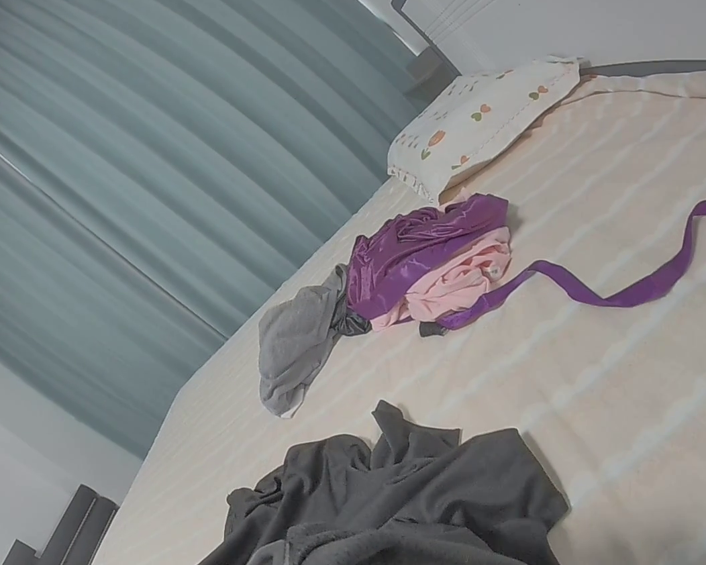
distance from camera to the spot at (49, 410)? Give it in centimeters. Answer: The depth is 196.6 centimeters.
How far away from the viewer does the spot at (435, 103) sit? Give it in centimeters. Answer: The spot at (435, 103) sits about 116.8 centimeters away.
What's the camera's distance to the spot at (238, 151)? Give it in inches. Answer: Approximately 61.5 inches.
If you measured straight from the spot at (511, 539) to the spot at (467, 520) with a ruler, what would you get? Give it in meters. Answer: I get 0.033 meters.
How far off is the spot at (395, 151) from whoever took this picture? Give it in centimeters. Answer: The depth is 118.4 centimeters.
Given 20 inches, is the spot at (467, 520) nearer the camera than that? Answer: Yes.
